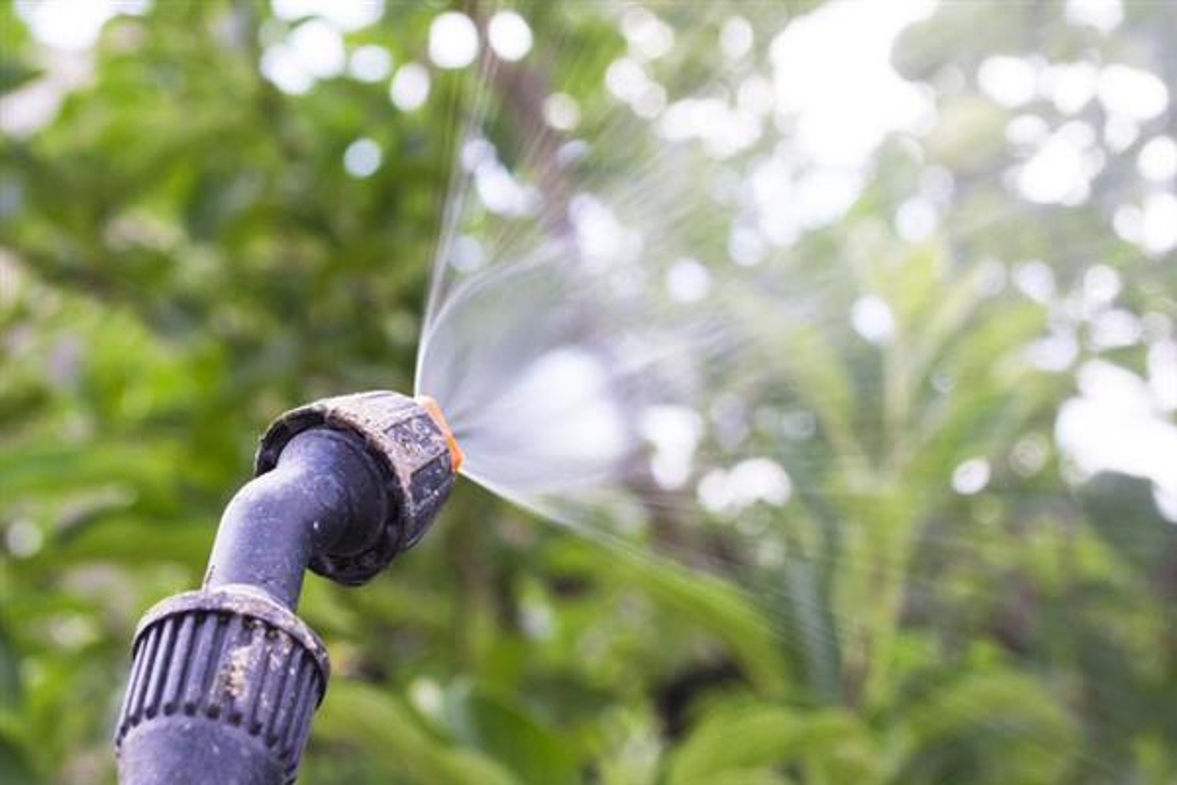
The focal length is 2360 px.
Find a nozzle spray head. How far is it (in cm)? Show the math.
Location: (399, 464)
Opposite edges: (361, 393), (397, 552)
Apparent size = √((397 - 361)² + (552 - 393)²) = 163 px
Physical size ≈ 2.0 cm
Distance from the camera = focal length · physical size / apparent size = 2360 · 2.0 / 163 = 29.0 cm
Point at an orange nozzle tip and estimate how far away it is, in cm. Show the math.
Location: (444, 428)
Opposite edges: (424, 395), (460, 468)
Apparent size = √((460 - 424)² + (468 - 395)²) = 81 px
Physical size ≈ 1.0 cm
Distance from the camera = focal length · physical size / apparent size = 2360 · 1.0 / 81 = 29.1 cm
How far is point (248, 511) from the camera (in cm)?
26.8
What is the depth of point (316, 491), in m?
0.275
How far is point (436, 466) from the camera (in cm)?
28.9
